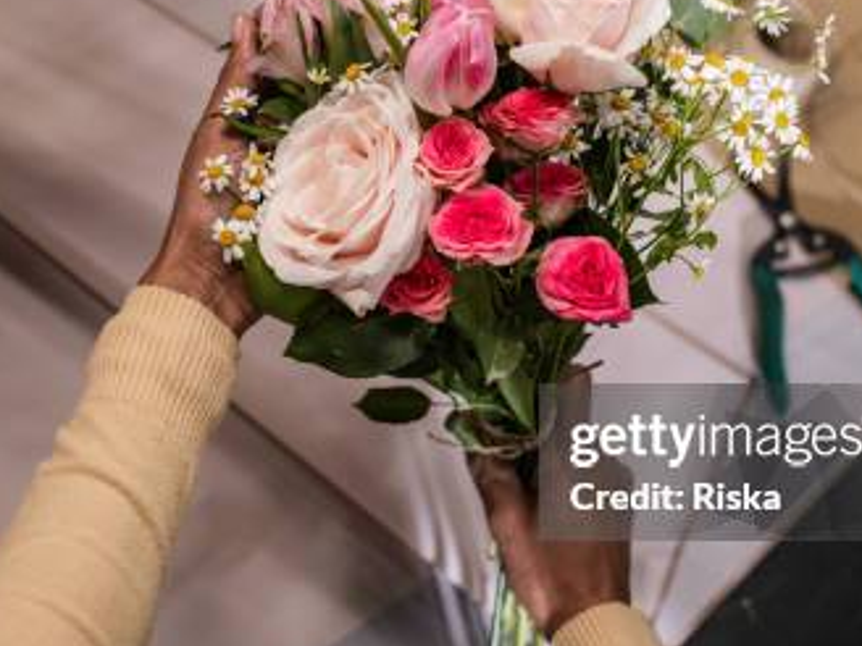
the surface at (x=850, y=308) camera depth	1332 millimetres
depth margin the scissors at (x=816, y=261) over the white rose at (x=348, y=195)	387 millimetres
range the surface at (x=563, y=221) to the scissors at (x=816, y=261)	366 millimetres
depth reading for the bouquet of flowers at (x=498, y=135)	983 millimetres
